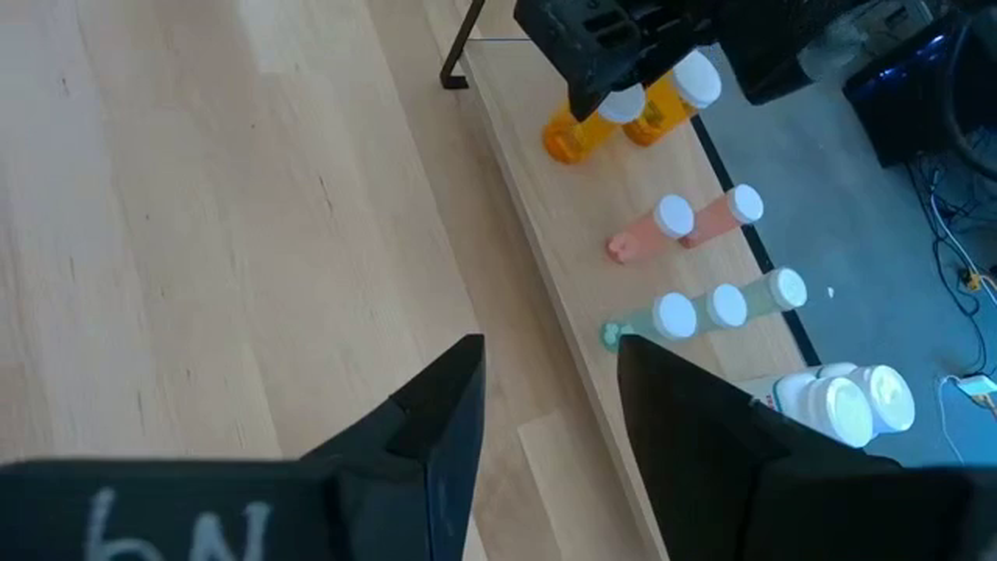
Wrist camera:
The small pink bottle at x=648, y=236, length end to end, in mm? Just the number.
64

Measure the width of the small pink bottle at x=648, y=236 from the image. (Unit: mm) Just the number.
25

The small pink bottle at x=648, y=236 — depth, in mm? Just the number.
329

